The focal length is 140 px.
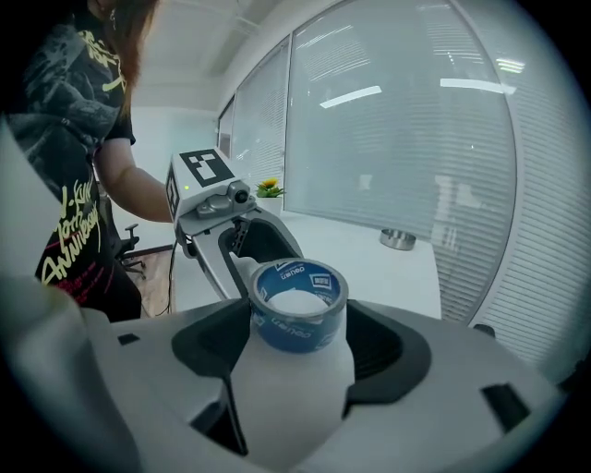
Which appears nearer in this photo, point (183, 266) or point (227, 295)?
point (227, 295)

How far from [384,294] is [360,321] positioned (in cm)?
13.1

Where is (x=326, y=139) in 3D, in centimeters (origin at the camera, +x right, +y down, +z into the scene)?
(14.8, -46.4, 60.2)

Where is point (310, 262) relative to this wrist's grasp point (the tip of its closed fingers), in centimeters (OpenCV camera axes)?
(2.2, -2.3, 3.4)

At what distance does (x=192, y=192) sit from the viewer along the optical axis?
116mm

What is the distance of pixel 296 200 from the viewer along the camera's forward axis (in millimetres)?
825

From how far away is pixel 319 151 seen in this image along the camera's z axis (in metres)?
0.644

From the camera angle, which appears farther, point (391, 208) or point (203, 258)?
point (391, 208)

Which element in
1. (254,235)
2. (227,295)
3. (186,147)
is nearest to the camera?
(227,295)

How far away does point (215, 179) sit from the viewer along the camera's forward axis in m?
0.141

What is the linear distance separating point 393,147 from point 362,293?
1.778 ft

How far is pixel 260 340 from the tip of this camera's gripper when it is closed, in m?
0.055

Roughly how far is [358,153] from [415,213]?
1.083 ft

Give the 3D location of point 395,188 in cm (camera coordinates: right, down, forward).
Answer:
(37.2, -16.9, 44.4)

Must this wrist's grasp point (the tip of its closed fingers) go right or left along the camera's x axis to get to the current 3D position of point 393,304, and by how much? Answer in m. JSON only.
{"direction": "right", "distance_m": 0.135}

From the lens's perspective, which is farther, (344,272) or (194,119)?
(194,119)

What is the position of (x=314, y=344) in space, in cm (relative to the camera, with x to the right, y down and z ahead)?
(1.4, 8.4, 9.0)

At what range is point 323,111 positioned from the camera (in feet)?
1.862

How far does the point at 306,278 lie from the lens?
144 millimetres

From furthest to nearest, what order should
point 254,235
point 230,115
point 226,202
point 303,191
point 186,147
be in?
point 186,147 → point 230,115 → point 303,191 → point 254,235 → point 226,202

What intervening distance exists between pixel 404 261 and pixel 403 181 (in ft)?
1.101

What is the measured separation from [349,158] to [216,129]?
2.600 meters

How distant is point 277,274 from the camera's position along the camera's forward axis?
0.140 m

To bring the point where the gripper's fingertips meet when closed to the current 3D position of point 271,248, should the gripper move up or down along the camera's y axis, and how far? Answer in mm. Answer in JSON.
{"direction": "up", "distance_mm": 32}

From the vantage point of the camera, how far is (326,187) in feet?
2.180

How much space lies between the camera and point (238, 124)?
4.232 feet

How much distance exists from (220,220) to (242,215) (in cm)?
3.3
